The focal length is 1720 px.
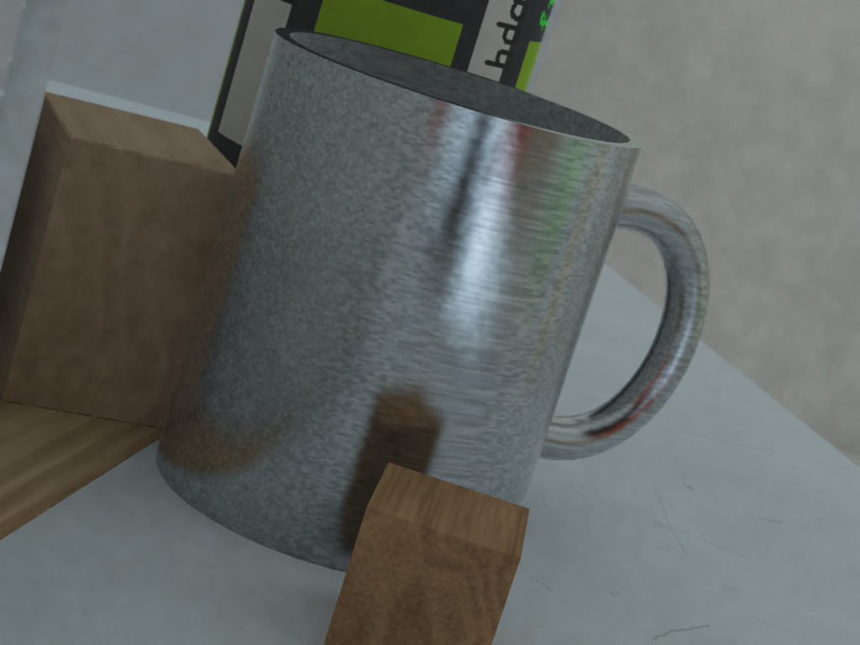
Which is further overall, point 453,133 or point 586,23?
point 586,23

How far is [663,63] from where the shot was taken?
10.765 feet

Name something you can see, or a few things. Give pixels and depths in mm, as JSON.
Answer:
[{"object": "block", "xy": [428, 564], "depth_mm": 291}]

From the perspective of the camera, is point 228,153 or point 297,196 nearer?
point 297,196

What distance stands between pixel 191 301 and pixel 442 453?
0.07 m

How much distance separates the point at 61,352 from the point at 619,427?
124mm

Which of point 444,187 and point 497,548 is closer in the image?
point 497,548

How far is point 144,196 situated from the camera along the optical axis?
361mm

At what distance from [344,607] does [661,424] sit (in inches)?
9.50

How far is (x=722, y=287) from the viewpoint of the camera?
3343 millimetres

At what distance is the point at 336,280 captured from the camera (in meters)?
0.32

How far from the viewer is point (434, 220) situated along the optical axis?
317mm

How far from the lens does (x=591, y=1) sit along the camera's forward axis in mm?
3280

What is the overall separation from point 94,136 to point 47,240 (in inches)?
0.94

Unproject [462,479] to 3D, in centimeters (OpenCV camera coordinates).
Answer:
(0.6, 3.1, 33.5)

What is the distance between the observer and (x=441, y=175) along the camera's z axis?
315 millimetres

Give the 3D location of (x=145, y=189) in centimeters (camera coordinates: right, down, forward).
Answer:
(-6.0, -2.8, 36.1)

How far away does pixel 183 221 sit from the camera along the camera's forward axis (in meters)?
0.37
